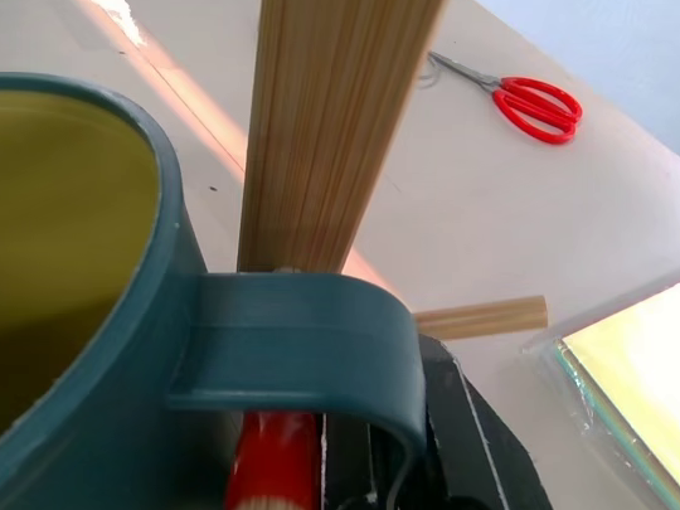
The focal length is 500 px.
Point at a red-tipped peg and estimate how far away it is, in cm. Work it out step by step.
Position in the image: (267, 496)
Endpoints: (226, 503), (319, 503)
Size in pixels = 319 - 226 = 93 px
True size ≈ 1.1 cm
Distance = focal length · true size / size in pixels = 500 · 1.1 / 93 = 5.9 cm
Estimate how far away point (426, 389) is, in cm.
7.0
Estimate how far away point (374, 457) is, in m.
0.062
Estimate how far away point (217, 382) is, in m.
0.057
